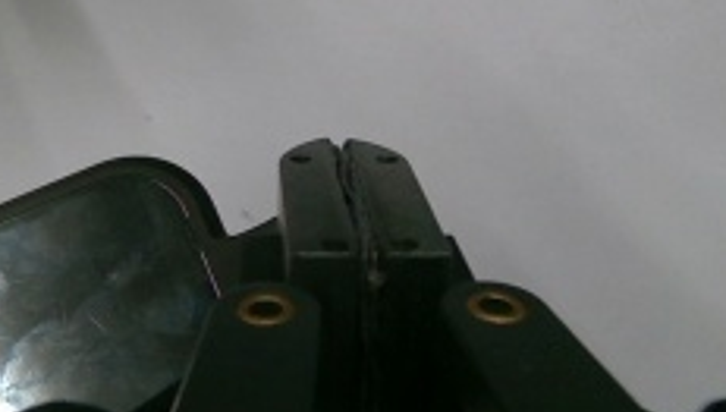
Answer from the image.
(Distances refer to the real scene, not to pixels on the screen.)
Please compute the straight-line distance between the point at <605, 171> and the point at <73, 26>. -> About 19.6 cm.
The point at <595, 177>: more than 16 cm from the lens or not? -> Yes.
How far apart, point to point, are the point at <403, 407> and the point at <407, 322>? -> About 1.0 cm.
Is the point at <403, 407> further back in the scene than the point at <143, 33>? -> No.
